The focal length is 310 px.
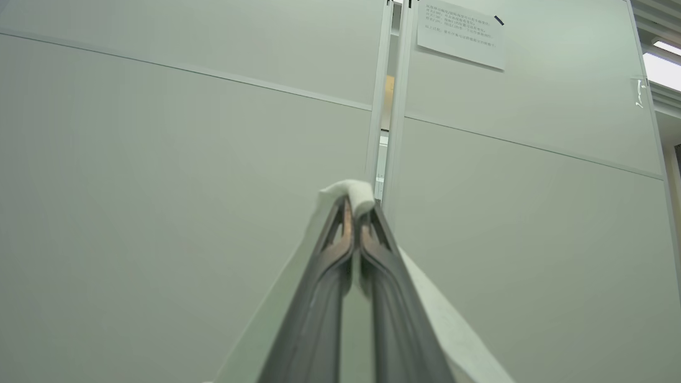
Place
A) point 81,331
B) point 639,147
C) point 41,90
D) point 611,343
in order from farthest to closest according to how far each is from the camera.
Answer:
point 639,147 → point 611,343 → point 41,90 → point 81,331

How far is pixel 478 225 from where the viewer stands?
78.3cm

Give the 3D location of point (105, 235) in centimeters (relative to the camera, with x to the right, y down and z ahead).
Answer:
(-49.6, 9.3, 63.6)

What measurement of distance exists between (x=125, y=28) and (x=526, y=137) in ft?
3.599

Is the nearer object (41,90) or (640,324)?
(41,90)

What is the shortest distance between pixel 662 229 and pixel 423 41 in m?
0.934

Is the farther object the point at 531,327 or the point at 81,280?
the point at 531,327

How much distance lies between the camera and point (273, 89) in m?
0.769

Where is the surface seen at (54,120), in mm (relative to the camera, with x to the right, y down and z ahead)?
(-641, -159, 662)

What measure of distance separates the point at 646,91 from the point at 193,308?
4.926ft

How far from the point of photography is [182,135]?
27.92 inches

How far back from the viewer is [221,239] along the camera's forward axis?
2.226ft

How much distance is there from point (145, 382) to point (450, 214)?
0.761 meters

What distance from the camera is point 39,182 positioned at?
630mm

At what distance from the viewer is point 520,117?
870 millimetres

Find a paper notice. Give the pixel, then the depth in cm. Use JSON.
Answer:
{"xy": [460, 34], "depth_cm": 89.6}

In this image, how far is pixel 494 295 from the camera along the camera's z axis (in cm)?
74.4

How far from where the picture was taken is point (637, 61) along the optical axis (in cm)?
102.4
